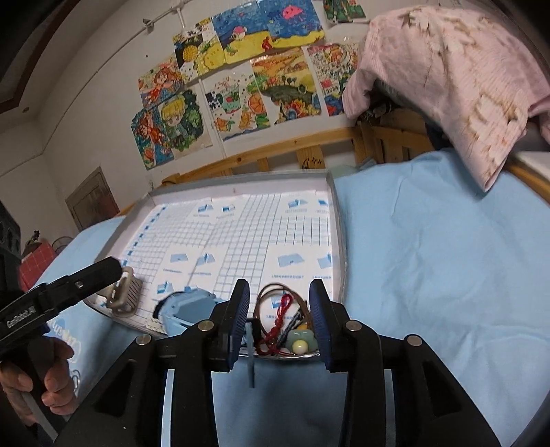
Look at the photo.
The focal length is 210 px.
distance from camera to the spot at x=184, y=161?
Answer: 107.6 cm.
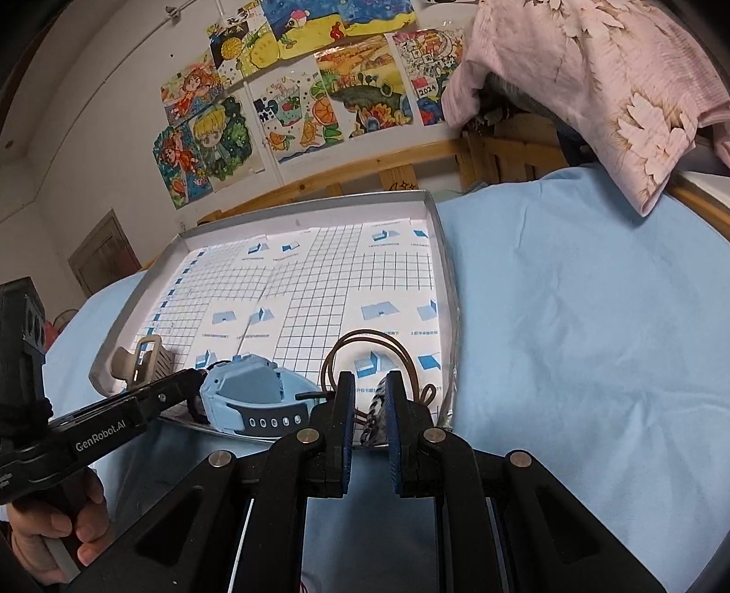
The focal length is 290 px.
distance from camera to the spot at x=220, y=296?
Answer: 27.0 cm.
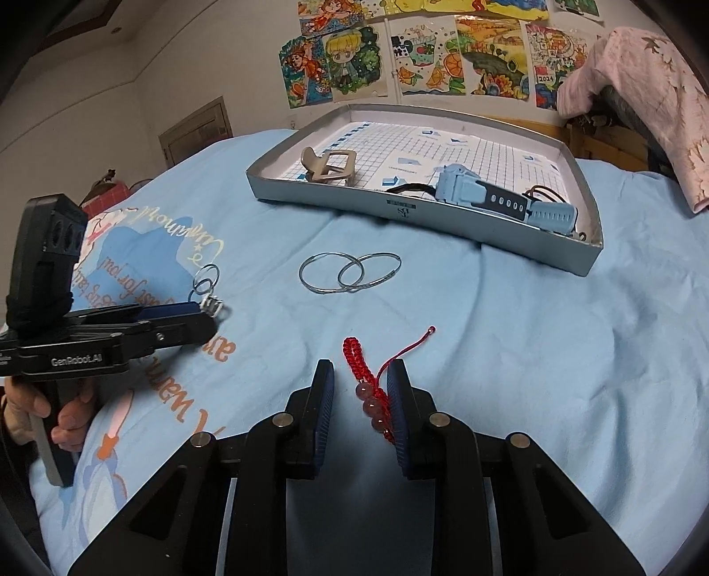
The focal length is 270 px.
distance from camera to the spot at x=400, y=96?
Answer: 88.2 cm.
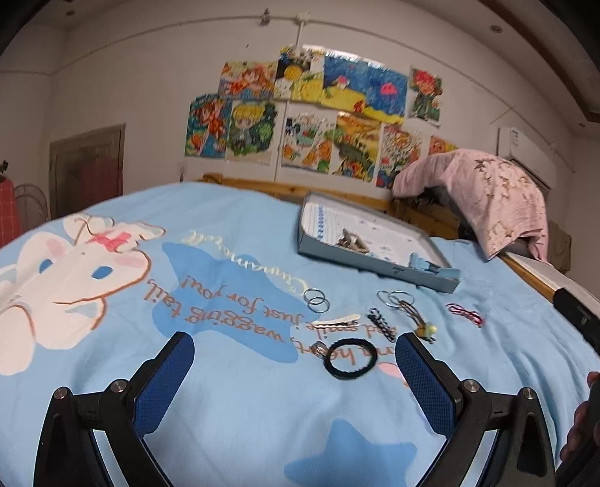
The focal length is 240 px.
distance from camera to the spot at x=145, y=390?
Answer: 5.7 cm.
